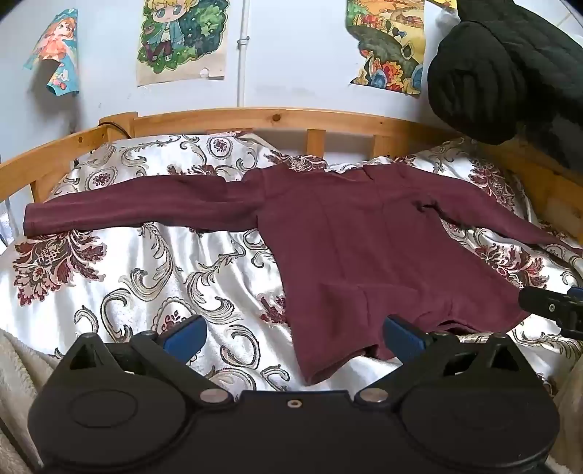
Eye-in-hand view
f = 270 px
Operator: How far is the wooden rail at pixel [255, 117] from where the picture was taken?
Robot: roughly 64.0 centimeters
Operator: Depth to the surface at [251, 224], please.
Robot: roughly 46.5 centimeters
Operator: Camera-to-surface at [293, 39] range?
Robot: roughly 58.6 centimeters
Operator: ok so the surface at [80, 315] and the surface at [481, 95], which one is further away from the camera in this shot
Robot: the surface at [481, 95]
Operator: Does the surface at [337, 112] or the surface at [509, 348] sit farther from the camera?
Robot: the surface at [337, 112]
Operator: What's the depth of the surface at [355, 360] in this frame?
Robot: roughly 25.8 centimeters
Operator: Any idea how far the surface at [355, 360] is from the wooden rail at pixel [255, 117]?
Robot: roughly 61.8 centimeters
